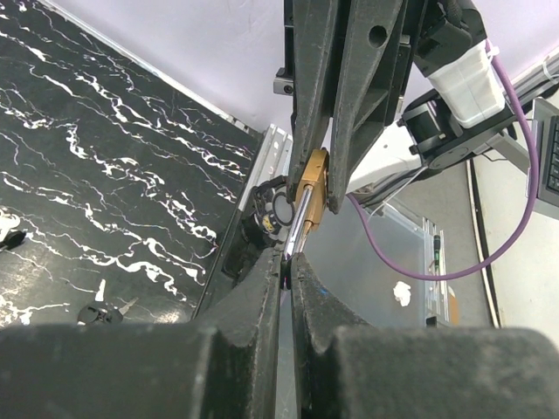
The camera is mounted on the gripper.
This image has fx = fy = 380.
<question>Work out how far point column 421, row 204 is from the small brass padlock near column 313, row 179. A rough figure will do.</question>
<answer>2.54m</answer>
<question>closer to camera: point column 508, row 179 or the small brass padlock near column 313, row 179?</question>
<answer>The small brass padlock near column 313, row 179</answer>
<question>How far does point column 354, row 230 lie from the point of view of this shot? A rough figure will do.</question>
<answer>0.86m</answer>
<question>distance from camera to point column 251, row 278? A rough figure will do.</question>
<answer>0.11m</answer>
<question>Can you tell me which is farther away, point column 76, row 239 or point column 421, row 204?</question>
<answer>Point column 421, row 204</answer>
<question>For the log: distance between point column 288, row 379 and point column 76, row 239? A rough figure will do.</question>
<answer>0.38m</answer>
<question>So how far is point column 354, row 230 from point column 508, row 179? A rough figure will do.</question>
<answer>2.57m</answer>
